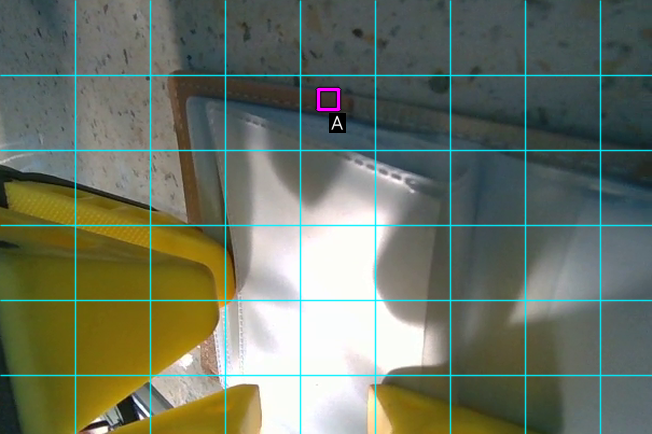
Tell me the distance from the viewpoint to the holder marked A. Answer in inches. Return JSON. {"value_in": 3.1}
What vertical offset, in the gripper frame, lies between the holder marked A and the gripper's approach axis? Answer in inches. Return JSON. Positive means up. {"up_in": 2.5}
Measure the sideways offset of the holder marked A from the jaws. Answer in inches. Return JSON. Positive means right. {"right_in": 0.1}
